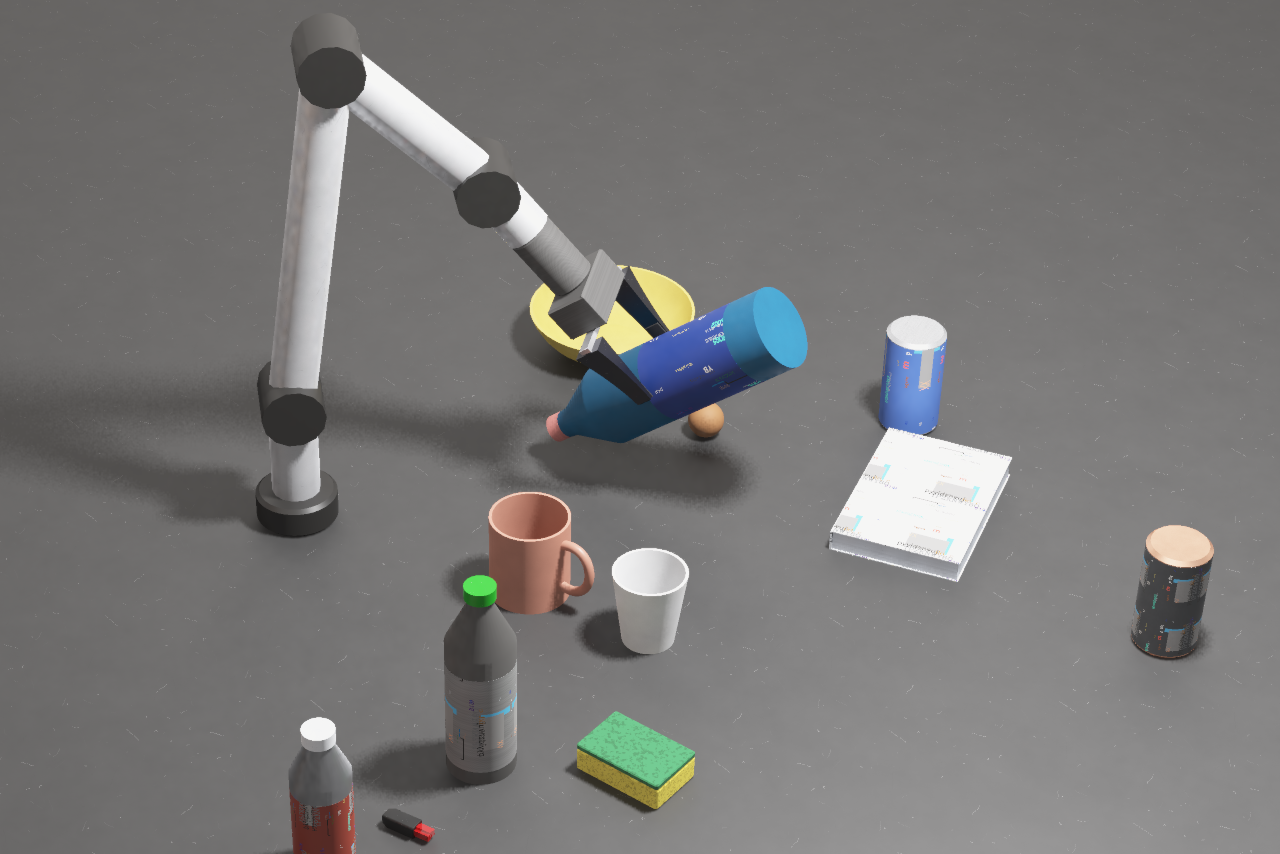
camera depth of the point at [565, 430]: 2.93 m.
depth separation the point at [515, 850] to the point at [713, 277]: 0.81 m.
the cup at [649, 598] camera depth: 2.65 m.
